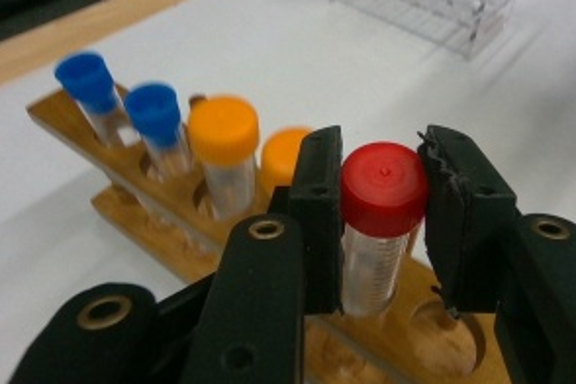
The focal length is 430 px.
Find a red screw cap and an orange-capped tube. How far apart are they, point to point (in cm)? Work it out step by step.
Red screw cap: pixel (384, 192), depth ≈ 8.3 cm
Orange-capped tube: pixel (222, 124), depth ≈ 12.6 cm
Difference across the image ≈ 4.7 cm
Depth difference = 12.6 - 8.3 = 4.3 cm
Straight-line distance = √(difference across the image² + depth difference²) = √(4.7² + 4.3²) = 6.4 cm
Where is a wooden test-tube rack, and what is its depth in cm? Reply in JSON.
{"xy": [410, 345], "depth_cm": 12.3}
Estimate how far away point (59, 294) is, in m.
0.22
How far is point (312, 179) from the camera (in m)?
0.08
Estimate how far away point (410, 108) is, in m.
0.32
